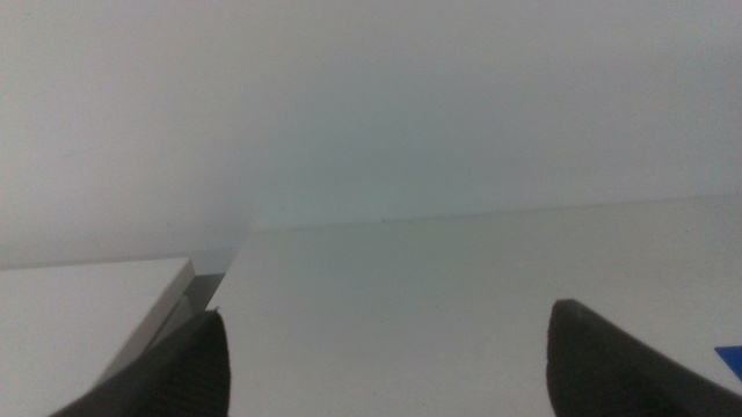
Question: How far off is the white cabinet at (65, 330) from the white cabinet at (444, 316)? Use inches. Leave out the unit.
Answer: 14.2

